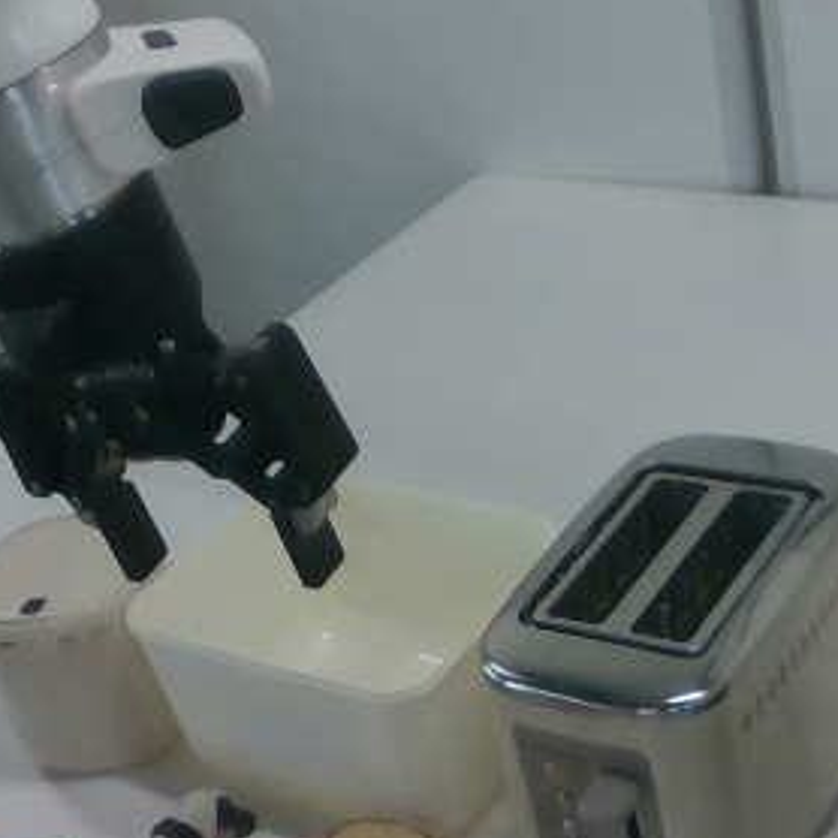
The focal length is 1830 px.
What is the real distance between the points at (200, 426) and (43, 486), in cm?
9.8
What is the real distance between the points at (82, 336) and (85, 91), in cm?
8.4
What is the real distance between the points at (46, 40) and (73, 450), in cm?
16.9
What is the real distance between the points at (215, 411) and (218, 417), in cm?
0.3
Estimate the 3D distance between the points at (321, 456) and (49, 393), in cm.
11.2
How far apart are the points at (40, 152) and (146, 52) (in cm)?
5.1
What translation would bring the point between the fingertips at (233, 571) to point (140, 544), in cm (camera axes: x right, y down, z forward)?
-4.0, -1.0, 1.8
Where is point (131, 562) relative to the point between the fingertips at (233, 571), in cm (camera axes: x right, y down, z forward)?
-4.3, -0.3, 1.4
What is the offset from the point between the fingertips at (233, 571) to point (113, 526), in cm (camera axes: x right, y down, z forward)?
-4.9, -1.8, 0.6
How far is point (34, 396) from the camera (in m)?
0.706
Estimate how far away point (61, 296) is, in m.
0.618
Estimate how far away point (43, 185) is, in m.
0.593
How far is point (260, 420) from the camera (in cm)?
64.0
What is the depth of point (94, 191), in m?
0.602
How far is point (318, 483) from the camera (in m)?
0.647
